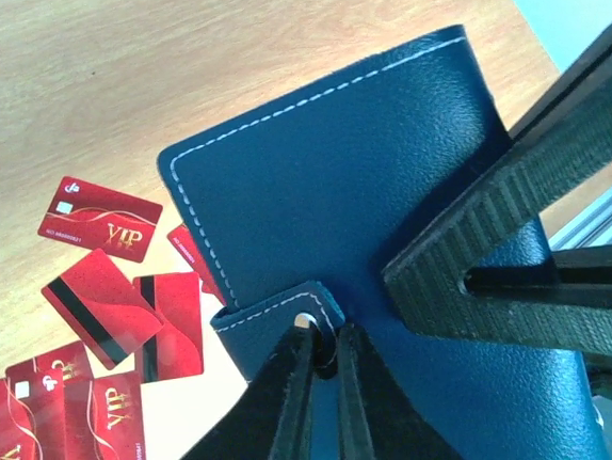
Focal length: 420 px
Counting pixel columns from the left edge, does the red VIP card at (92, 295) come before the middle column? -> Yes
Does moving the red VIP card at (92, 295) to the image centre require increasing its x-coordinate? -> Yes
